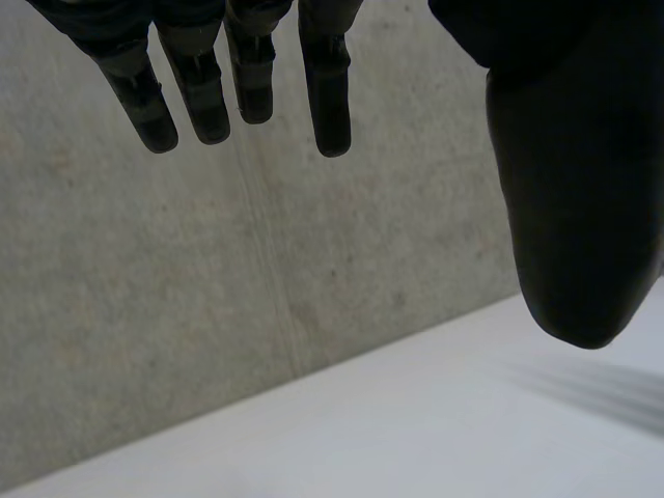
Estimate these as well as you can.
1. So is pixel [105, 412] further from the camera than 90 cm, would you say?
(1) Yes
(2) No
2
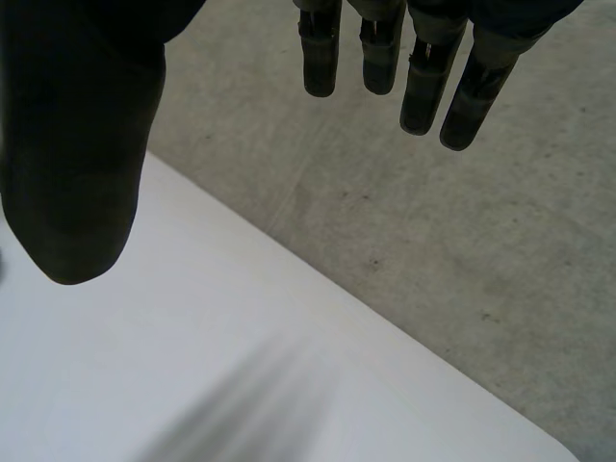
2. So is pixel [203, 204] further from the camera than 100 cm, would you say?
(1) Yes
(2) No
2
